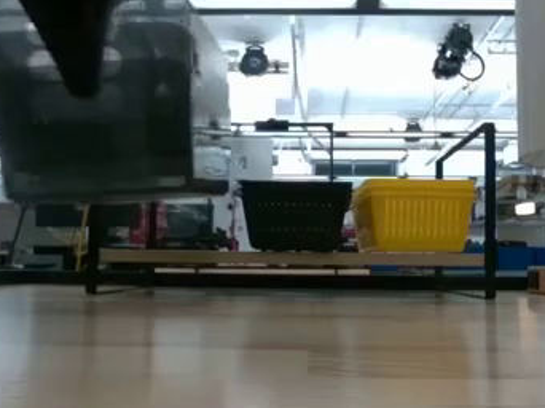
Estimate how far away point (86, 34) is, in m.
0.305
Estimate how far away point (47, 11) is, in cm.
29.8
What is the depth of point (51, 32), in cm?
30.1
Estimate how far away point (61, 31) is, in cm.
30.1
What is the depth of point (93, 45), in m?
0.321
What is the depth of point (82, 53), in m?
0.306
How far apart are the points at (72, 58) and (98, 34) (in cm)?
2.5
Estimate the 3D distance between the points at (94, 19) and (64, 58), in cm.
3.3
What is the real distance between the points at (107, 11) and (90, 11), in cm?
2.6
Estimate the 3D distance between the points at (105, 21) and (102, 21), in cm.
0.4
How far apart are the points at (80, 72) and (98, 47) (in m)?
0.022
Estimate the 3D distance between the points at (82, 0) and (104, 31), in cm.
3.5
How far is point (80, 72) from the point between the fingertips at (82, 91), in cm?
1.4
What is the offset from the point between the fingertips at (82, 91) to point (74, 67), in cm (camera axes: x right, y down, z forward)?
0.0, -1.2, -1.1
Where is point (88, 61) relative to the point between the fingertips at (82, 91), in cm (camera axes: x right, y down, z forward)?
0.8, -1.6, -1.0
